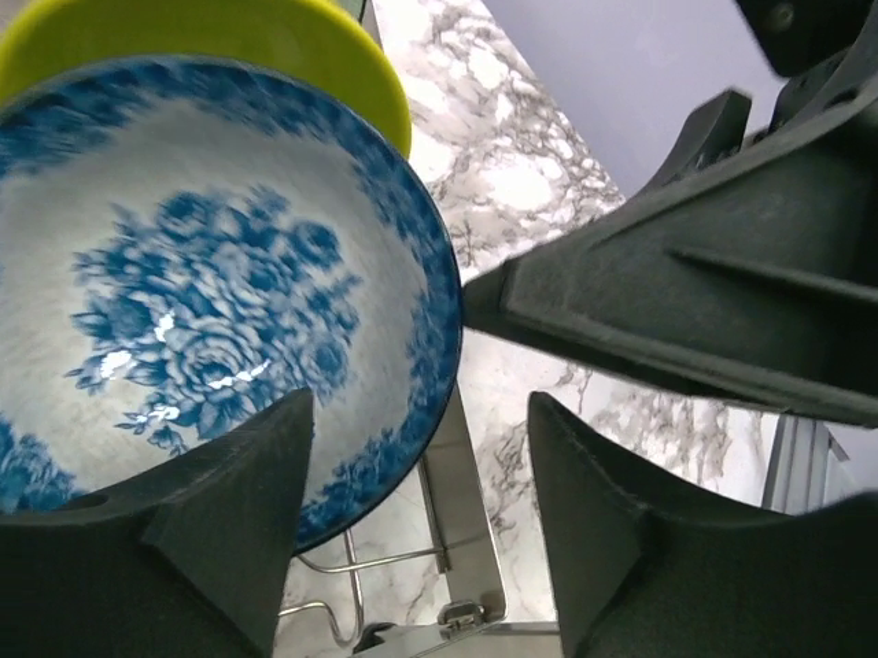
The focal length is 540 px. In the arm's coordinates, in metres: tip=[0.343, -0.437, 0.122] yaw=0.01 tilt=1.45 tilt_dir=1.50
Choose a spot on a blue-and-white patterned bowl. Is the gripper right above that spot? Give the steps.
Blue-and-white patterned bowl: at (221, 246)
Going straight down, the gripper lands at: (419, 403)
Error right in the picture: about -0.058 m
Error up in the picture: about 0.038 m
Picture right, in the arm's axes = (cos(yaw), sin(yaw)) = (cos(0.01), sin(0.01)) = (1.000, 0.010)
Picture up, in the arm's axes = (-sin(yaw), cos(yaw)) = (-0.010, 1.000)
Move = error right * picture right + error up * picture up = -0.058 * (1.000, 0.010) + 0.038 * (-0.010, 1.000) = (-0.058, 0.037) m
Target = tip + move = (0.343, -0.437) + (-0.058, 0.037) = (0.285, -0.400) m
Length of the move = sqrt((-0.058)^2 + 0.037^2) = 0.069 m
Lined up (within 0.02 m)? 0.069 >= 0.02, so no
